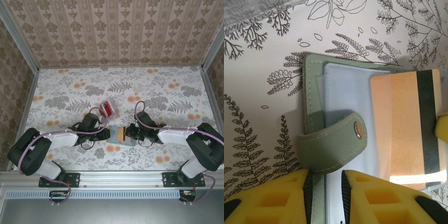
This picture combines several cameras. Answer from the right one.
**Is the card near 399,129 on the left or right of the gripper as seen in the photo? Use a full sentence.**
In this image, the card near 399,129 sits on the gripper's right.

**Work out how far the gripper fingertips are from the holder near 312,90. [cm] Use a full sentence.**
The gap from the gripper tips to the holder near 312,90 is around 4.6 cm.

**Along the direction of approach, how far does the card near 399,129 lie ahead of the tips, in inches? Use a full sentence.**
In the pointing direction, the distance still to close between the jaws and the card near 399,129 is 1.6 in.

